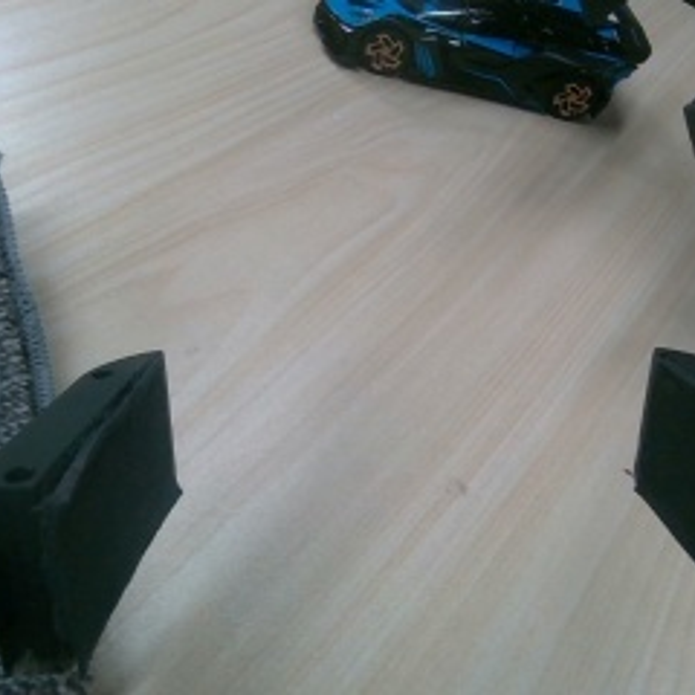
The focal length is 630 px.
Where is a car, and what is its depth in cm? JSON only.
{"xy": [534, 53], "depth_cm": 27.4}
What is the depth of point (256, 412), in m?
0.18
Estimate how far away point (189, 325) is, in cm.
18.8
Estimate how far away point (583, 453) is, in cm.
19.2
